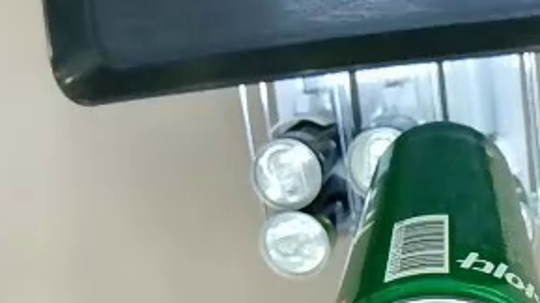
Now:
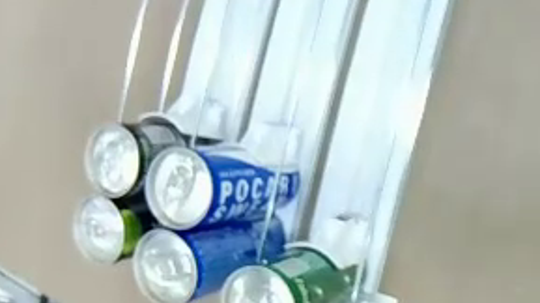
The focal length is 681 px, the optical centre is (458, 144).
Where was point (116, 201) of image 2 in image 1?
[305, 209]
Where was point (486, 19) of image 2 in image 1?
out of view
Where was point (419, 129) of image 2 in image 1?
hidden
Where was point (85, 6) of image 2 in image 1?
hidden
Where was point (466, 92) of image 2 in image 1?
out of view
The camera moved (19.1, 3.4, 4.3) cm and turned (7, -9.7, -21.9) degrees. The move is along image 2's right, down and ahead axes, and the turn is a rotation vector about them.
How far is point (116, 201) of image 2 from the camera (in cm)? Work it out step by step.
In image 1: (305, 209)
Lens distortion: too large to triangulate
Estimated depth: about 44.4 cm
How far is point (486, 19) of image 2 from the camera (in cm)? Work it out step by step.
In image 1: out of view, so can't triangulate
Estimated depth: about 50.6 cm
